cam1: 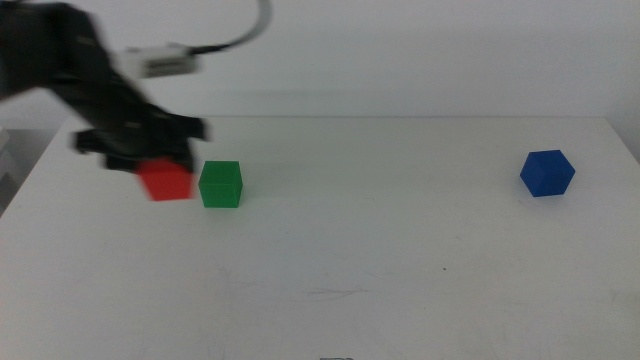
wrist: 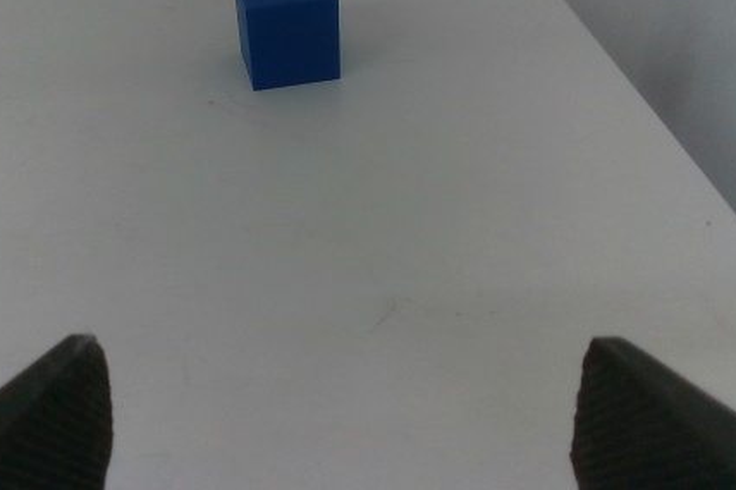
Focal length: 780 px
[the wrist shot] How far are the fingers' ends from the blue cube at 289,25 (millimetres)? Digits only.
328
